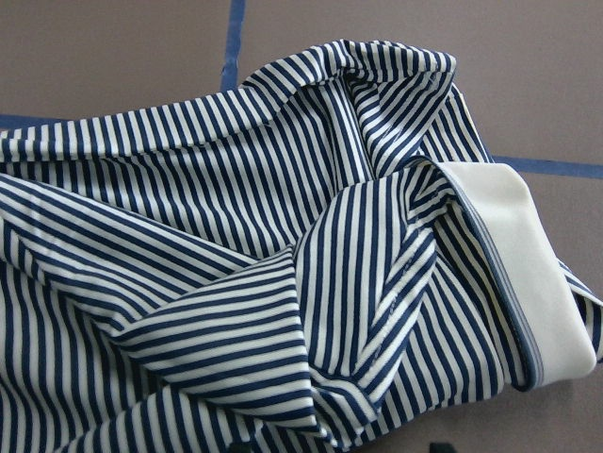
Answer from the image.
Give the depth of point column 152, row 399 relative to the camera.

17.8 cm

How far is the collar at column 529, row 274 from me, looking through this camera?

19.4 cm

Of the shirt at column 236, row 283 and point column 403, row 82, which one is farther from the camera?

point column 403, row 82

